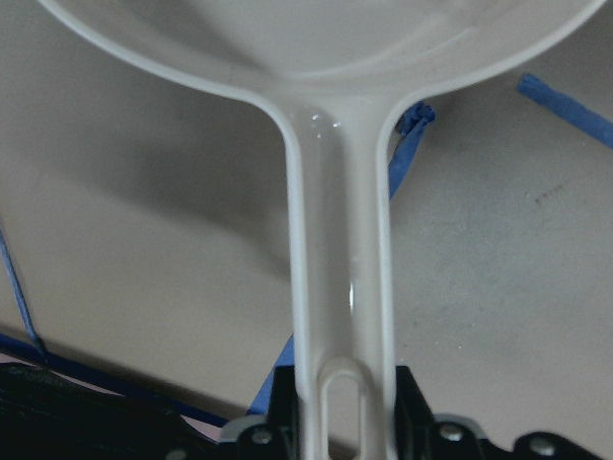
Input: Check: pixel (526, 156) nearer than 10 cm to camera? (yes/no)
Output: no
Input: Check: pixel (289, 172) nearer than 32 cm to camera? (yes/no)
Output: yes
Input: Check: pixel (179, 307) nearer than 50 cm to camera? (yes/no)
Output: yes
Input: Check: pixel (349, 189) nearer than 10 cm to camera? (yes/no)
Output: no
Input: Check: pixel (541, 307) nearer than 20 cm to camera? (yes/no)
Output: no
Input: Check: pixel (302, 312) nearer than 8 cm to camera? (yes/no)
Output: no
